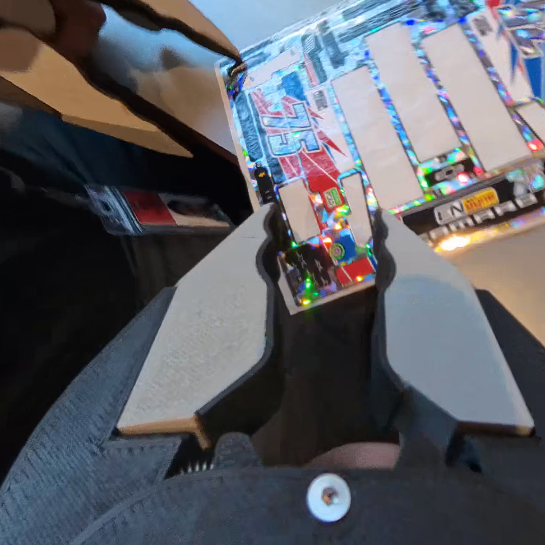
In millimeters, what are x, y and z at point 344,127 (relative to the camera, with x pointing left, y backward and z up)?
(-39, -182, 77)

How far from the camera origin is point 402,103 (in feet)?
0.562

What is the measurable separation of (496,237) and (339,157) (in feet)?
0.278

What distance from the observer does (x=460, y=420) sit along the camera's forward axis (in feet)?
0.199

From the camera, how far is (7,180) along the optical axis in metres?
0.257

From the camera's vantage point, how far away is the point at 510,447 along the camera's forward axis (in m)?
0.057

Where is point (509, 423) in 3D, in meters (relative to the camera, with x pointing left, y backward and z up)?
(-0.042, -0.059, -0.026)

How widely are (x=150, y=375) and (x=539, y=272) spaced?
15.0 cm

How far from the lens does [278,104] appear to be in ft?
0.655

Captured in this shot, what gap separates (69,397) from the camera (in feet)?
0.247

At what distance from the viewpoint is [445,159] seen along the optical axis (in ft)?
0.521

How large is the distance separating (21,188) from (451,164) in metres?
0.262

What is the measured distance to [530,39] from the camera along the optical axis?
15.1 centimetres

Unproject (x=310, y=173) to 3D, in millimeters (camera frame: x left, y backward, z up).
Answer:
(-22, -185, 52)

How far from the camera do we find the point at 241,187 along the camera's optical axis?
0.296 m

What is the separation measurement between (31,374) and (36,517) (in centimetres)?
17.4
